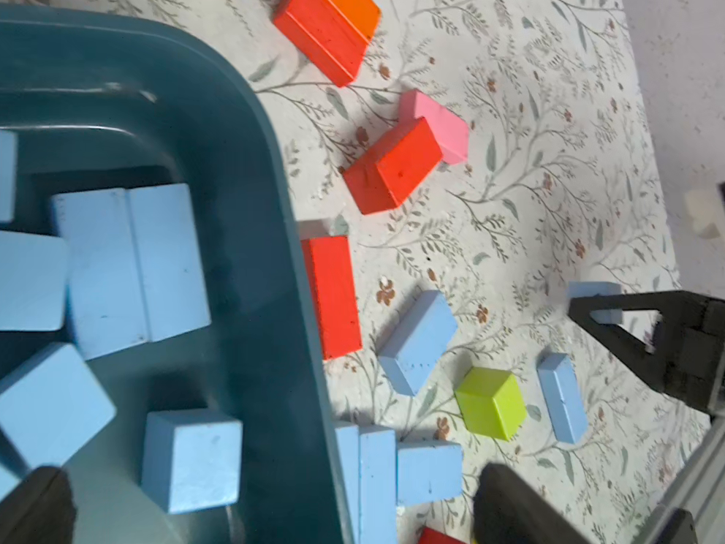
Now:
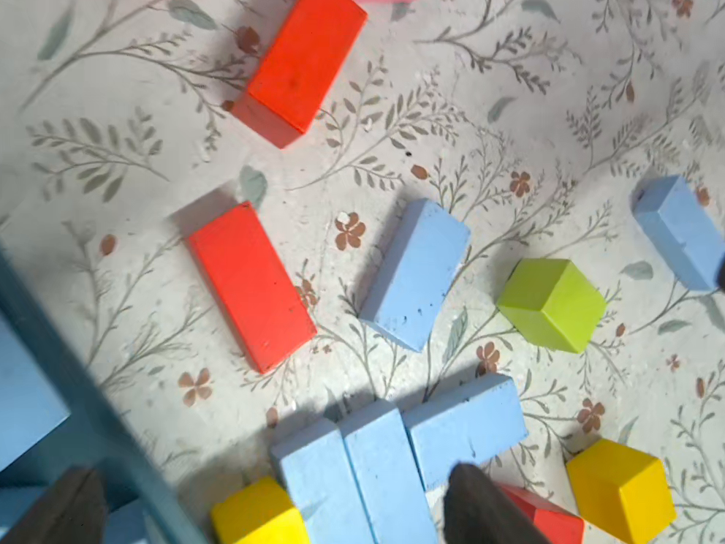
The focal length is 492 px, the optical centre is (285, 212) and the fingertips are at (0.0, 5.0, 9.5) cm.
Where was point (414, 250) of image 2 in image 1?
[426, 322]
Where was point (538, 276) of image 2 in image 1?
[488, 378]
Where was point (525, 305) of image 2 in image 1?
[479, 393]
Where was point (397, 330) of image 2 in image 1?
[407, 371]
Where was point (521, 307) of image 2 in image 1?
[476, 394]
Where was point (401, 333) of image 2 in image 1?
[409, 376]
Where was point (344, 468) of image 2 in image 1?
[354, 460]
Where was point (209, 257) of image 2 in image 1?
[316, 261]
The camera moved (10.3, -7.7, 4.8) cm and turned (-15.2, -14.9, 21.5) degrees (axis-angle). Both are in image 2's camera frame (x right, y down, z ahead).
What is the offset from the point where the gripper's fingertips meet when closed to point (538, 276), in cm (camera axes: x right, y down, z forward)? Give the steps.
Match in image 1: (488, 378)
Lens distortion: small
With the camera's turn undone = (488, 378) rotated by (15.2, 14.9, -21.5) degrees = (678, 138)
Parallax in x = 678 - 538 = 140 px
Pixels from centre = 678 - 285 = 393 px
Depth = (focal length * move right - pixels from centre * move ahead) / parallax = (492 * 10.3 - 393 * 4.8) / 140 = (5067.6 - 1886.4) / 140 = 3181.2 / 140 = 22.7 cm
Right of the camera ≈ 11.8 cm
Down from the camera ≈ 2.8 cm
From the fingertips = (right, down, depth) - fingertips = (11.8, 2.8, 22.7) - (0.0, 5.0, 9.5) = (11.8, -2.2, 13.2) cm
Between the fingers? no
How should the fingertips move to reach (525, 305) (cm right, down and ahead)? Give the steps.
Match in image 1: (479, 393)
Lens distortion: small
With the camera's turn undone = (479, 393) rotated by (15.2, 14.9, -21.5) degrees = (670, 157)
Parallax in y = 157 - 305 = -148 px
Pixels from centre = 157 - 212 = -55 px
Depth = (focal length * move down - pixels from centre * move ahead) / parallax = (492 * (-7.7) - (-55) * 4.8) / (-148) = (-3788.4 - (-264)) / (-148) = -3524.4 / (-148) = 23.8 cm
Right of the camera ≈ 11.7 cm
Down from the camera ≈ 4.3 cm
From the fingertips = (right, down, depth) - fingertips = (11.7, 4.3, 23.8) - (0.0, 5.0, 9.5) = (11.7, -0.7, 14.3) cm
Between the fingers? no
